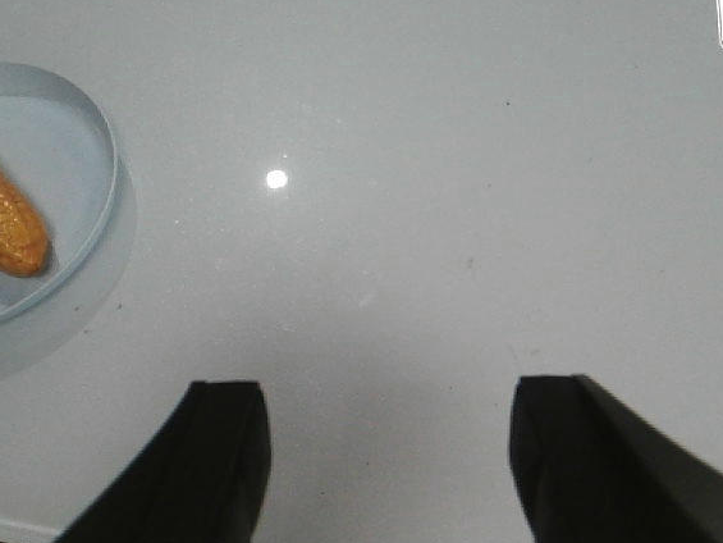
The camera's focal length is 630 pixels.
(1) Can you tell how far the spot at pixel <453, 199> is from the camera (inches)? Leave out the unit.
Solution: 15.0
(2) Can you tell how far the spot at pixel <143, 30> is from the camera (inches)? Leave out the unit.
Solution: 17.4
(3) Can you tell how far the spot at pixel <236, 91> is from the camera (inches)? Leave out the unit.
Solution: 16.5
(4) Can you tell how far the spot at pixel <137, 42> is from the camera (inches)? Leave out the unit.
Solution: 17.2
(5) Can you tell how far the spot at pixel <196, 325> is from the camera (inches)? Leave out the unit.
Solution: 13.8
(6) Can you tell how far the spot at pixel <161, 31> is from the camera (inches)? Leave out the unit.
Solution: 17.4
